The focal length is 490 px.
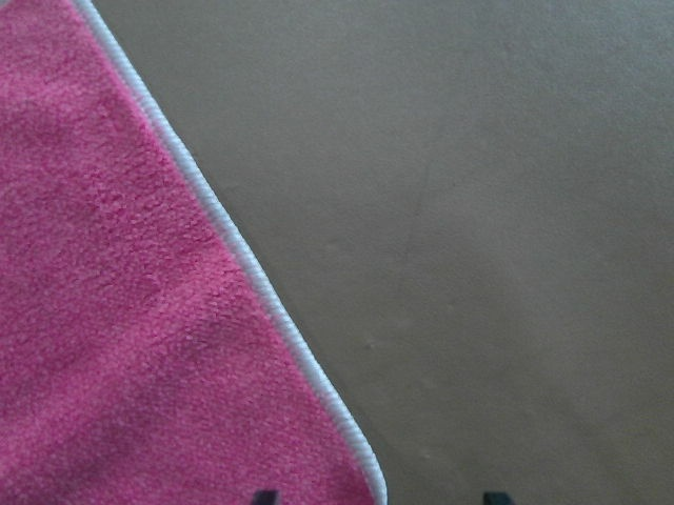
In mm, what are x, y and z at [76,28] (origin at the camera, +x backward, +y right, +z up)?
(-176, -95, 81)

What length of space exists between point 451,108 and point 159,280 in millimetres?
116

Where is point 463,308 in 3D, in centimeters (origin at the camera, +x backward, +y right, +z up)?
(-16.3, 4.2, -1.9)

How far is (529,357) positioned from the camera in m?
0.160

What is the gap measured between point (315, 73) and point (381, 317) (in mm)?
89

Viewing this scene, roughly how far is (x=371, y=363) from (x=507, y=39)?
121 mm

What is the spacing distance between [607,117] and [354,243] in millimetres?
96

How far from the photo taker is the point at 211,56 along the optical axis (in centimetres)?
17.4

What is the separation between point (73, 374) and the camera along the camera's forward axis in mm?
165

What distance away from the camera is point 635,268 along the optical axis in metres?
0.161

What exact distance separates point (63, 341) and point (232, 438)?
67mm

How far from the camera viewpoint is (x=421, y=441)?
0.524 ft

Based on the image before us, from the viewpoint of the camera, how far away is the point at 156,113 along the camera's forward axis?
172mm

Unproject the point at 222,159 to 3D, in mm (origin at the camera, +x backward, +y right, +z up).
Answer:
(-171, -41, 32)

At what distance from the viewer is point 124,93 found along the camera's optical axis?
173mm

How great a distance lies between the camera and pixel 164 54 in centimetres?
17.5

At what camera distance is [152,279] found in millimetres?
166

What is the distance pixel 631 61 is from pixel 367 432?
0.155m
